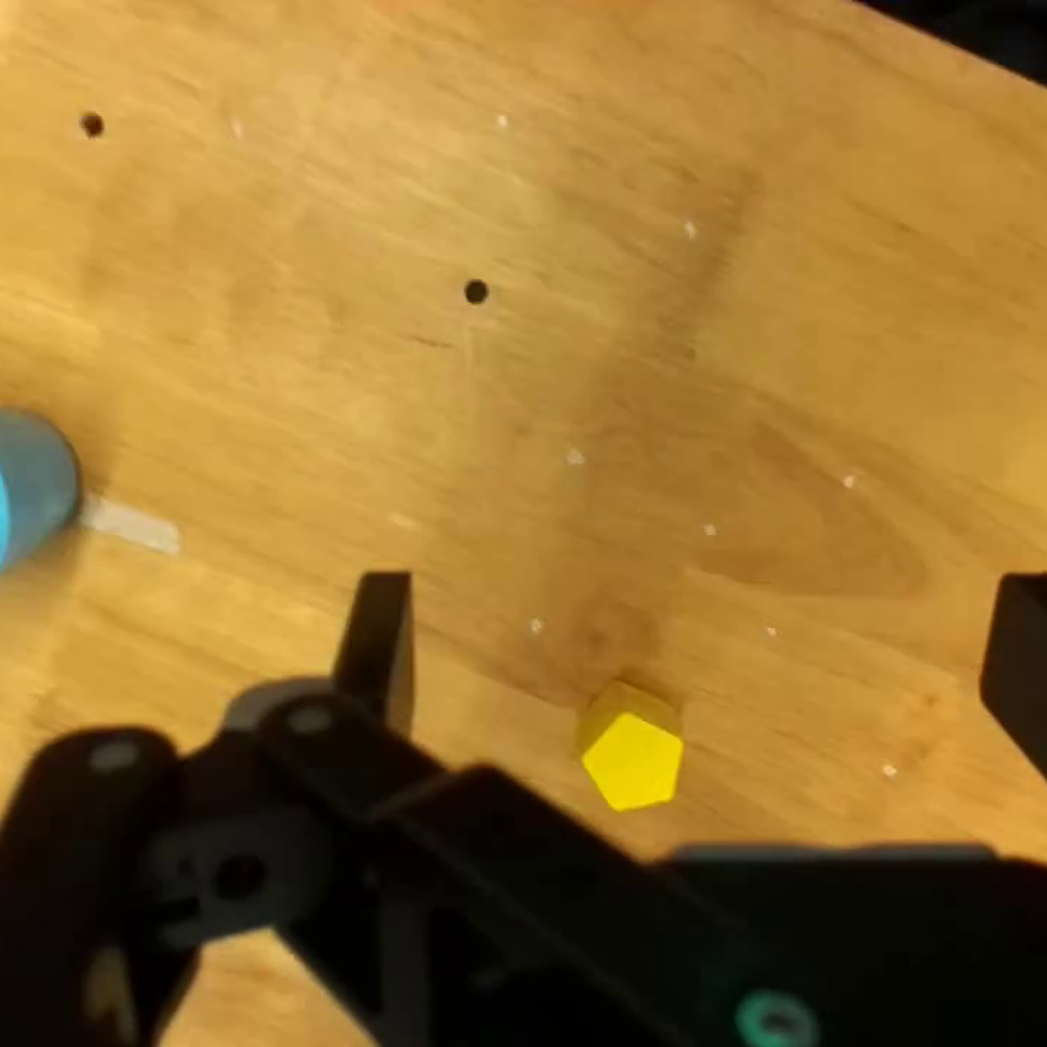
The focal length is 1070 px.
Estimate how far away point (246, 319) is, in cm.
42.3
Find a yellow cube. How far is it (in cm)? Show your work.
Location: (633, 761)
Edges: (622, 679), (639, 809)
Apparent size = √((639 − 622)² + (809 − 679)²) = 131 px
True size ≈ 5.2 cm
Depth = focal length × true size ÷ apparent size = 1070 × 5.2 ÷ 131 = 42.5 cm
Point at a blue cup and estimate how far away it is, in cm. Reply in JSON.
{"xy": [37, 473], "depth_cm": 38.9}
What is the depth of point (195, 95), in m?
0.410
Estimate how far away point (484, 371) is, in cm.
42.5
